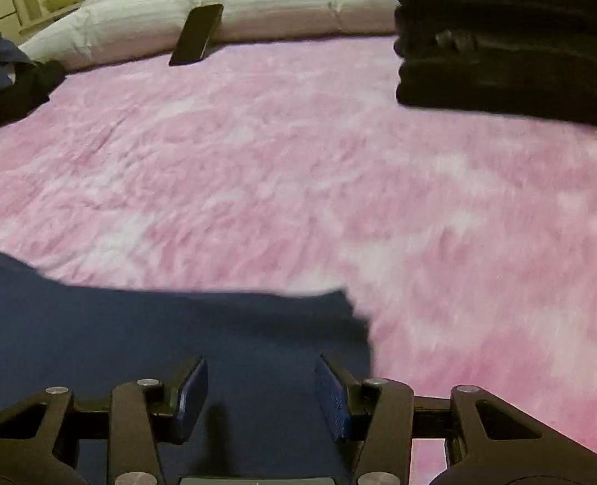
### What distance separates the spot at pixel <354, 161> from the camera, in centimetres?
36.1 cm

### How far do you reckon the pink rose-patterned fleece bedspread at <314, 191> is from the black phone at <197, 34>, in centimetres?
56.3 cm

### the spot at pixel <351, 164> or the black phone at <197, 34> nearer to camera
The spot at pixel <351, 164>

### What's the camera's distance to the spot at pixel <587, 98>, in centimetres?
35.5 cm

